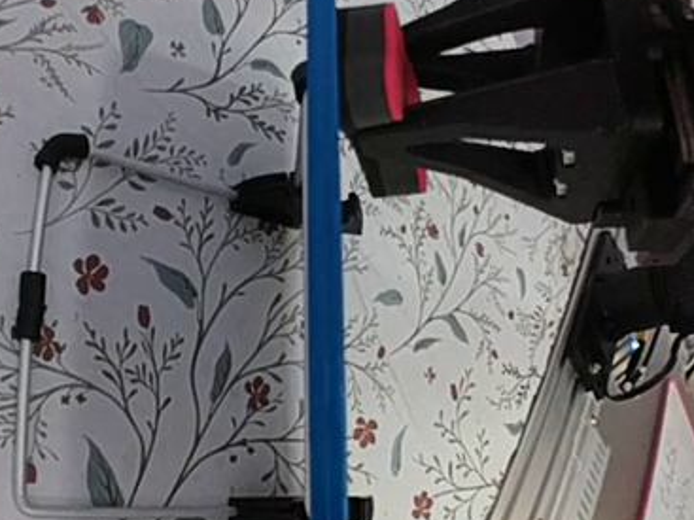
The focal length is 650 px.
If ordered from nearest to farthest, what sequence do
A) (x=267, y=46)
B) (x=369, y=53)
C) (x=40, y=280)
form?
(x=369, y=53)
(x=40, y=280)
(x=267, y=46)

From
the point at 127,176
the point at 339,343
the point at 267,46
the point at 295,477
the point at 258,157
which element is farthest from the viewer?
the point at 267,46

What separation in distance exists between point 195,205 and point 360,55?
150 millimetres

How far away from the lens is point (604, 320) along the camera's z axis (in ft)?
1.88

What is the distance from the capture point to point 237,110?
33.4 cm

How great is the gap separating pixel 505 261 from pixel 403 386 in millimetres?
171

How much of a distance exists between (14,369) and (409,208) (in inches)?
10.68

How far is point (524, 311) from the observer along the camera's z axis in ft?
1.62

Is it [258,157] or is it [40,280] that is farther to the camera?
[258,157]

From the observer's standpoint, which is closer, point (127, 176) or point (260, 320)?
point (127, 176)

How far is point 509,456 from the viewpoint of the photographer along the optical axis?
0.43 m

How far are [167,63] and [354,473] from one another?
0.23 meters

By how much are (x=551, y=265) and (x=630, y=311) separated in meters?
0.10

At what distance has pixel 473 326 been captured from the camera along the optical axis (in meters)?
0.44

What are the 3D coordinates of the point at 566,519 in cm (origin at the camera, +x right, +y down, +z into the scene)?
(17.4, 20.6, 46.4)

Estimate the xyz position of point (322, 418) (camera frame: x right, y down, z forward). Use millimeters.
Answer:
(-4, 24, 94)

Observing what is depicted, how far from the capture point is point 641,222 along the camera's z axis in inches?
6.54

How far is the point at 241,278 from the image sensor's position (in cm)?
30.6

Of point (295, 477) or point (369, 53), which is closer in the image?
point (369, 53)

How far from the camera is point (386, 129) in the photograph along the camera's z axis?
0.596 feet

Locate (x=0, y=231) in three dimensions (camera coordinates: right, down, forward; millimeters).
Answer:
(-134, -10, 226)

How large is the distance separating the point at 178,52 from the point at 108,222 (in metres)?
0.11

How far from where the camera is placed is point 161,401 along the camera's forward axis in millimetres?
259
